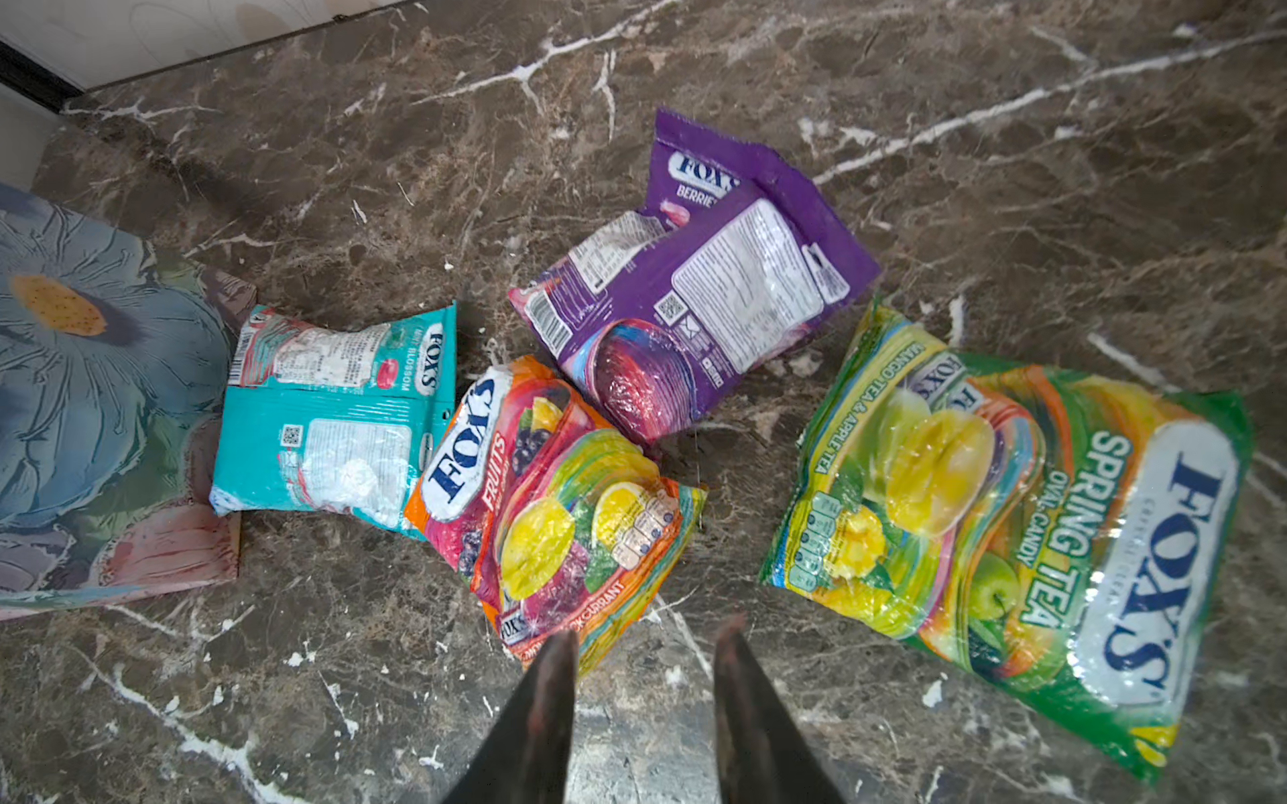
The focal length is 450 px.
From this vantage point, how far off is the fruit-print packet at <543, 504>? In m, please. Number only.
0.204
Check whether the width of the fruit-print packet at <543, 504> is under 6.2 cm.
no
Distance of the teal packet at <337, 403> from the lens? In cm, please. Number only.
26.6
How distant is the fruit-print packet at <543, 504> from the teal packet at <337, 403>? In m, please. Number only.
0.155
